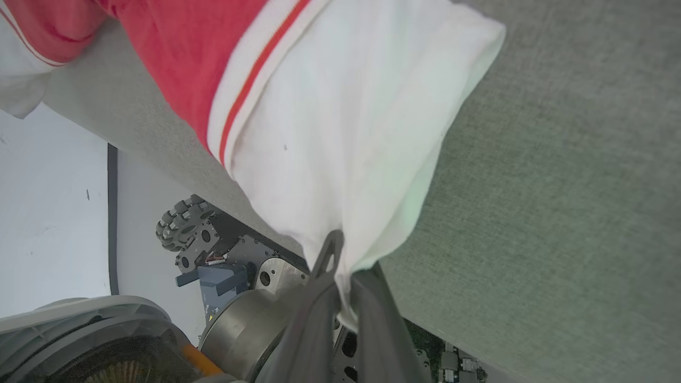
Now determine: pixel (302,172) or pixel (90,120), which is farther from the camera?
pixel (90,120)

For this image, determine the depth of pixel (561,292). A rough figure will do.
9 cm

Give me the range from the camera to pixel (626,264). A rough figure will do.
8 cm

please estimate depth for pixel (583,264)
A rough figure will do.
9 cm

